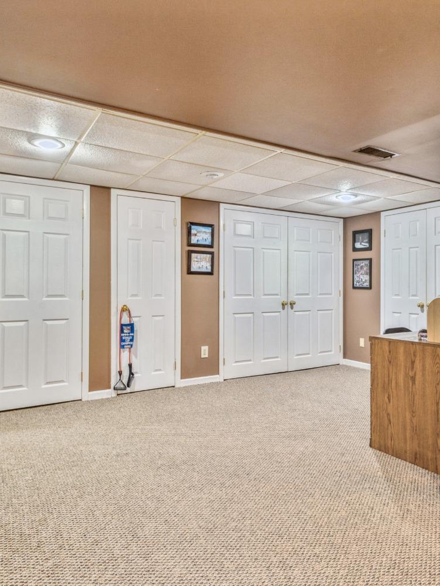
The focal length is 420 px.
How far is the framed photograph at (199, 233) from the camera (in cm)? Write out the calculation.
Opposite edges: (186, 235), (214, 235)
Physical size ≈ 30.1 cm
Size in the image = 214 - 186 = 28 px
Depth = focal length * physical size / size in the image = 420 * 30.1 / 28 = 451.5 cm
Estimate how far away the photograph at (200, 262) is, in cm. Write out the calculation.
Opposite edges: (186, 262), (214, 262)
Physical size ≈ 30.5 cm
Size in the image = 214 - 186 = 28 px
Depth = focal length * physical size / size in the image = 420 * 30.5 / 28 = 457.5 cm
